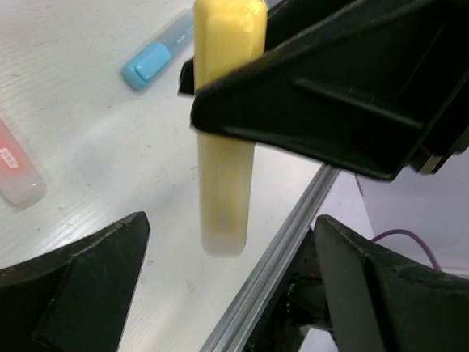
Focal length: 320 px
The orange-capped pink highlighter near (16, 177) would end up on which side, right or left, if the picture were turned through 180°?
Right

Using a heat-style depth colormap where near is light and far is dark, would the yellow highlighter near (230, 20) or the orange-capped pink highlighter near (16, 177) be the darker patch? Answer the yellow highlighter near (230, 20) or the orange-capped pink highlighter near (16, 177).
The orange-capped pink highlighter

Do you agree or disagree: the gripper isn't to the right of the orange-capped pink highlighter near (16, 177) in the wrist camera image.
Disagree

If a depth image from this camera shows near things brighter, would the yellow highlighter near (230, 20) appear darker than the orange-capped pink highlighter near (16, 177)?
No

